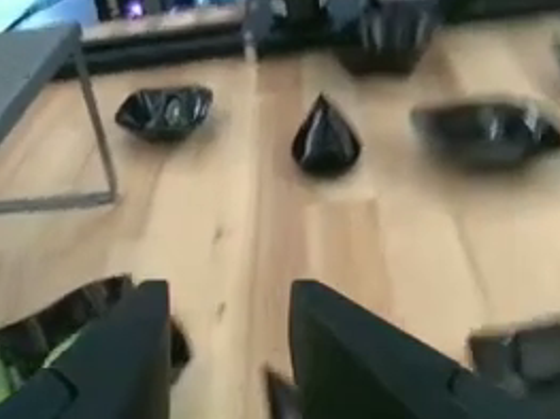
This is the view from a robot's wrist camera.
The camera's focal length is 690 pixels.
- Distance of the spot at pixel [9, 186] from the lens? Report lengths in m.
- approx. 0.545 m
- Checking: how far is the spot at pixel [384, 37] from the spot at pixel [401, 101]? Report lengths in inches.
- approx. 3.2 in
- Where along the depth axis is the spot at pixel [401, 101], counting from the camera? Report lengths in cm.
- approx. 59.3 cm
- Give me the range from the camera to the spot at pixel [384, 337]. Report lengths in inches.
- approx. 3.4 in
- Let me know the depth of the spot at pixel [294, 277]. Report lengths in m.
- approx. 0.413 m
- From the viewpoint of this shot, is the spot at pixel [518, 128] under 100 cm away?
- yep
